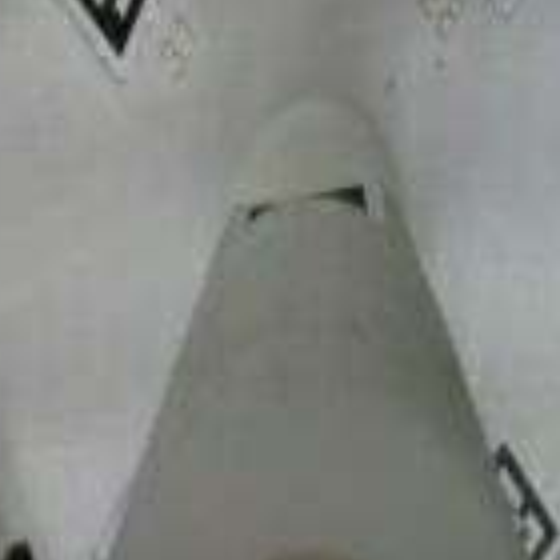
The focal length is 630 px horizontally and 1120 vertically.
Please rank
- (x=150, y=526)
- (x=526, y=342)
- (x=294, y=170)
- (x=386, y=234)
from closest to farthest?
(x=150, y=526)
(x=386, y=234)
(x=294, y=170)
(x=526, y=342)

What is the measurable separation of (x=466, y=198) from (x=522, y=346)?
25mm

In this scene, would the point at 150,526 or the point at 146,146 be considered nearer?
the point at 150,526

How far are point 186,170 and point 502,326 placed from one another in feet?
0.256

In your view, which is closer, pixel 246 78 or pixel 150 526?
pixel 150 526

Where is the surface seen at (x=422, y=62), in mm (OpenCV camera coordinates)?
(32, -28, 143)

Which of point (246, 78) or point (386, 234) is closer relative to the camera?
point (386, 234)

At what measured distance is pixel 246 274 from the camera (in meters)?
0.074

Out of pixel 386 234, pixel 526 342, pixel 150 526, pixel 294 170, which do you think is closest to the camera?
pixel 150 526

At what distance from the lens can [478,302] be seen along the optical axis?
151mm

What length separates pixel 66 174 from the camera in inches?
5.98

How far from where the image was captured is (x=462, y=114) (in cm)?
14.4

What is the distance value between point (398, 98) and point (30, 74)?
8.6cm

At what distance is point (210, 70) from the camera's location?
146mm

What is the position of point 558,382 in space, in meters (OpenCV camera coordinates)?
(0.066, 0.014, 0.153)

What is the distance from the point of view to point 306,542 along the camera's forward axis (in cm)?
5.2

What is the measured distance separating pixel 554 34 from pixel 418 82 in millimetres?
29

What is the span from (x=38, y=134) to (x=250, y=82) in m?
0.052

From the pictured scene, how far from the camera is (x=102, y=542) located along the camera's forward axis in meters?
0.168

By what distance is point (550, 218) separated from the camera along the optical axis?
14.7cm

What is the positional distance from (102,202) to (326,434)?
11.4 cm

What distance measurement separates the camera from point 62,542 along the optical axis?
16.8 centimetres

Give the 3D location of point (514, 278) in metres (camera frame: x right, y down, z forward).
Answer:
(0.055, 0.000, 0.150)
